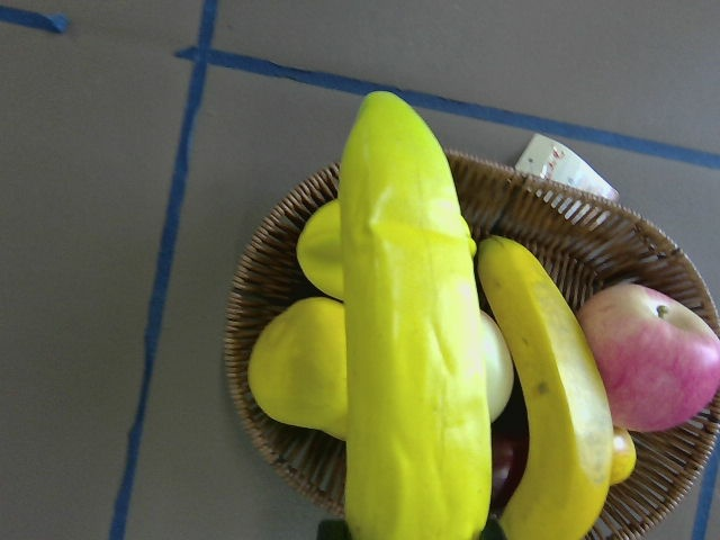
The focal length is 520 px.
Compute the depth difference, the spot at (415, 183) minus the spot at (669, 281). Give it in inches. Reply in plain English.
-7.8 in, approximately.

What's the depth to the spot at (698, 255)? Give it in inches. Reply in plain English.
Close to 14.7 in.

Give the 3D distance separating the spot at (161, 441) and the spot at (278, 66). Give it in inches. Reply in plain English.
approx 10.7 in

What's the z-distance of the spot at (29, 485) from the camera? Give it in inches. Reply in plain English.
Depth: 14.1 in.

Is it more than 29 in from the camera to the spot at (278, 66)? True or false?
False.

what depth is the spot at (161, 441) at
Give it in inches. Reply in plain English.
I'd say 14.2 in.

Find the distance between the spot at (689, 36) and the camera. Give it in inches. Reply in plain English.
It's about 14.6 in away.

